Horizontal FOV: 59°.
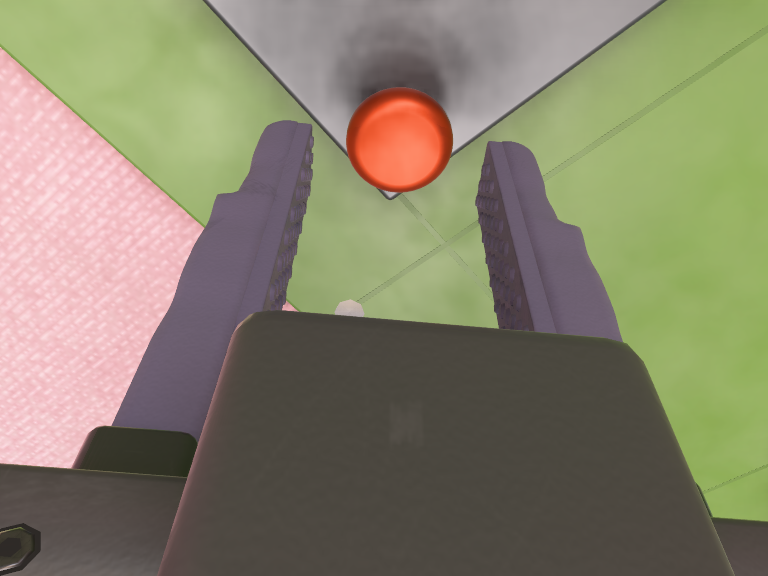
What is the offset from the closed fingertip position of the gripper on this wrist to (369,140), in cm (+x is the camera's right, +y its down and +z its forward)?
(-0.7, -0.7, 0.8)

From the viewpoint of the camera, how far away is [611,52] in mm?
196

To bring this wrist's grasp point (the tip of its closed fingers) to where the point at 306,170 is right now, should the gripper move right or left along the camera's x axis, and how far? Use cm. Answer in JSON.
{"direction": "left", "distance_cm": 2.0}

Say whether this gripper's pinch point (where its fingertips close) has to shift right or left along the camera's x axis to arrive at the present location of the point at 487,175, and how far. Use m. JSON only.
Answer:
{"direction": "right", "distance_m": 0.021}

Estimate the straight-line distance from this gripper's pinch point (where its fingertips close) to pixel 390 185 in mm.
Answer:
16

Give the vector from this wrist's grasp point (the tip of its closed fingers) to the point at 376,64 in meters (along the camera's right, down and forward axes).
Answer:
(-0.005, -0.030, 0.019)

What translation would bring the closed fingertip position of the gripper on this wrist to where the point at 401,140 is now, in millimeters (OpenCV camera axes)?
(1, -7, 8)

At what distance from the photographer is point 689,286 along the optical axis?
0.798ft

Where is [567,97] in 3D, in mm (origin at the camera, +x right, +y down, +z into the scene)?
(55, -57, 204)

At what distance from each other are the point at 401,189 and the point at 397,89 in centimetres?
2.6

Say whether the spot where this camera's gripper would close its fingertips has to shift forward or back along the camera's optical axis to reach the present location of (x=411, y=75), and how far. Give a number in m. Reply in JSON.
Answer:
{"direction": "forward", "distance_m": 0.020}

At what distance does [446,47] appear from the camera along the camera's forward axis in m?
0.182

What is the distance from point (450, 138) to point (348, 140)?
2.6 cm

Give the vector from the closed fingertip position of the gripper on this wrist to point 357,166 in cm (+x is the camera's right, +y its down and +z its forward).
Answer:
(-1.0, -0.2, 1.3)

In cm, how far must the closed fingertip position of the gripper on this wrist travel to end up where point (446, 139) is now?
1.7

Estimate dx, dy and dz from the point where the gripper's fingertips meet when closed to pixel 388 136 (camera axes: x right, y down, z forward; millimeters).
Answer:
(-2, -8, 7)

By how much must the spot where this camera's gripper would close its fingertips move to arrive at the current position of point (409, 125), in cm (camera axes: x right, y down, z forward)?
(0.3, -1.1, 0.6)

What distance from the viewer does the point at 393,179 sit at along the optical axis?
180 mm

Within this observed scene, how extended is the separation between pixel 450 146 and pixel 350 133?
1.02 inches

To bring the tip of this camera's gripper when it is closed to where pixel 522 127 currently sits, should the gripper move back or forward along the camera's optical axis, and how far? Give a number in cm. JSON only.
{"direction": "forward", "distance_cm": 4.3}
